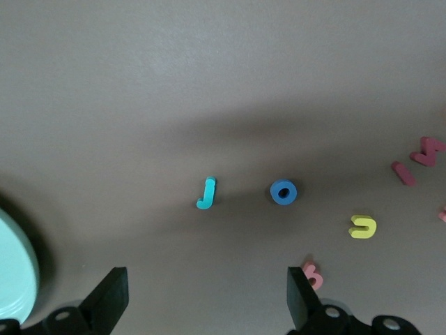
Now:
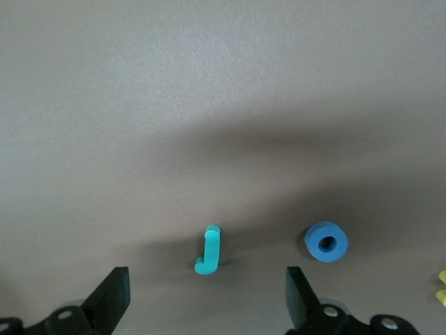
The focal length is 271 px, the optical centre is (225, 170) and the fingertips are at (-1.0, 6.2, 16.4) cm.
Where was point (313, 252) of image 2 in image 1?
[275, 198]
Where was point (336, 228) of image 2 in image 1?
[290, 183]
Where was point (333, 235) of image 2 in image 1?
[288, 187]
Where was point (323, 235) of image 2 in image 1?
[282, 187]
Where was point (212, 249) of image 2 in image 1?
[209, 192]
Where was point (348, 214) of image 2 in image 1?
[298, 175]
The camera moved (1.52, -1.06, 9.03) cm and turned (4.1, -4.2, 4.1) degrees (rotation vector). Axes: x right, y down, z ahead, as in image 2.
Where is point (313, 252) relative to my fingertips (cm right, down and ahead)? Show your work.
Same point in image 1: (275, 198)
Lens distortion: small
Without the rotation = (275, 198) rotated by (-4.1, 4.2, -4.1) degrees = (299, 214)
Disparity in y = 214 - 252 = -38 px
Pixels from centre = 214 - 170 = 44 px
Depth = (focal length * move down - pixels from centre * move ahead) / disparity = (271 * (-1.06) - 44 * 9.03) / (-38) = (-287.26 - 397.32) / (-38) = -684.58 / (-38) = 18.0 cm
Right of the camera = (x - centre x) * depth / focal length = (313 - 225) * 18.0 / 271 = 5.8 cm
Down from the camera = (y - centre y) * depth / focal length = (252 - 170) * 18.0 / 271 = 5.4 cm
Offset = (right, down, depth) - fingertips = (5.8, 5.4, 18.0) - (-1.0, 6.2, 16.4) = (6.8, -0.8, 1.6) cm
If I closed now, would that point be between the fingertips? no
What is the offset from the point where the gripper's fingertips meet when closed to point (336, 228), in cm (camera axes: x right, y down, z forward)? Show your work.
Same point in image 1: (290, 183)
Lens distortion: small
Without the rotation = (290, 183) rotated by (-4.1, 4.2, -4.1) degrees = (313, 197)
Disparity in y = 197 - 228 = -31 px
Pixels from centre = 197 - 170 = 27 px
Depth = (focal length * move down - pixels from centre * move ahead) / disparity = (271 * (-1.06) - 27 * 9.03) / (-31) = (-287.26 - 243.81) / (-31) = -531.07 / (-31) = 17.1 cm
Right of the camera = (x - centre x) * depth / focal length = (336 - 225) * 17.1 / 271 = 7.0 cm
Down from the camera = (y - centre y) * depth / focal length = (228 - 170) * 17.1 / 271 = 3.7 cm
Offset = (right, down, depth) - fingertips = (7.0, 3.7, 17.1) - (-1.0, 6.2, 16.4) = (8.0, -2.5, 0.7) cm
If I closed now, would that point be between the fingertips? no
